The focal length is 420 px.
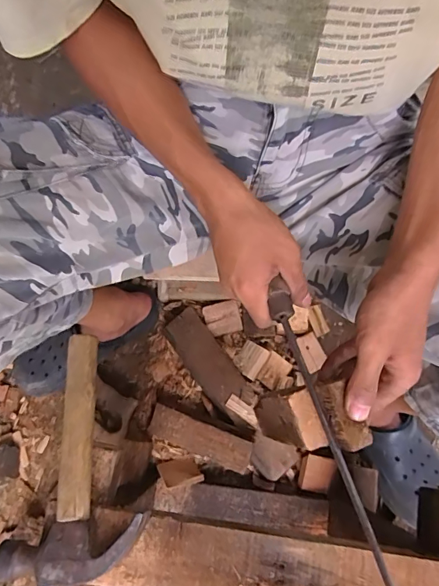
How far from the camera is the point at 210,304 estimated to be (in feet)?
2.600

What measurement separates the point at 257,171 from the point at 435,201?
166 mm

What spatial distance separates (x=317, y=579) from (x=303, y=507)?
0.311 meters

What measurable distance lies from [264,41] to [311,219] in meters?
0.194

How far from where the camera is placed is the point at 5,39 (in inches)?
12.52

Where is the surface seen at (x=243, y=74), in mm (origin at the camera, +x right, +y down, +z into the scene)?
(19, -171, 328)

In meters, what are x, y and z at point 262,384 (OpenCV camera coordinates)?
(0.078, 0.168, 0.762)

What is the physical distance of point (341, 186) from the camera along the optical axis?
17.49 inches

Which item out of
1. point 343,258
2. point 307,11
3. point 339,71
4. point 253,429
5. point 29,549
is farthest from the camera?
point 253,429

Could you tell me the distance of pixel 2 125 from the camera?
404 mm

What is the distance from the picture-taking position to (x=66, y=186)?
38.6cm

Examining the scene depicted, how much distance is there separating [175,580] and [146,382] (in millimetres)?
421

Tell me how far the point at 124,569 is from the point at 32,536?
14.70 inches

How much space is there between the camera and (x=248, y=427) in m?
0.706

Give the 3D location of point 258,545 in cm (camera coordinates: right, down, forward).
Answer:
(3.6, 23.1, 38.1)

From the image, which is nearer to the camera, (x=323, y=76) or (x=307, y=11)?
(x=307, y=11)

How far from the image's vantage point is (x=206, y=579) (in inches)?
14.59

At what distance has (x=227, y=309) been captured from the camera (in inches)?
31.37

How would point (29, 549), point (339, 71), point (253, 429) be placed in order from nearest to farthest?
1. point (339, 71)
2. point (29, 549)
3. point (253, 429)

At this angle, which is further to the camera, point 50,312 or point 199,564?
point 50,312

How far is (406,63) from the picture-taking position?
30.6cm

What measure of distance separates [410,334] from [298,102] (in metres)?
0.207

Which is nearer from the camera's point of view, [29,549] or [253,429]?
[29,549]
